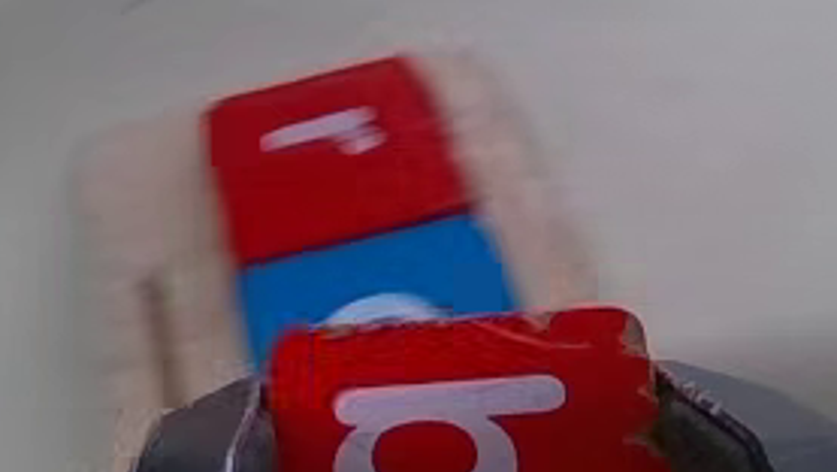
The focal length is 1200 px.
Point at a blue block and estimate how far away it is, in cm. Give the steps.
Pixel: (433, 267)
Opposite edges: (246, 315), (497, 259)
Size in the image = √((497 - 246)² + (315 - 259)²) = 257 px
Actual size ≈ 3.1 cm
Distance from the camera = focal length · actual size / size in the image = 1200 · 3.1 / 257 = 14.5 cm
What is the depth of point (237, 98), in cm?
17.2
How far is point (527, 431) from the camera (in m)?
0.093
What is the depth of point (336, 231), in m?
0.153
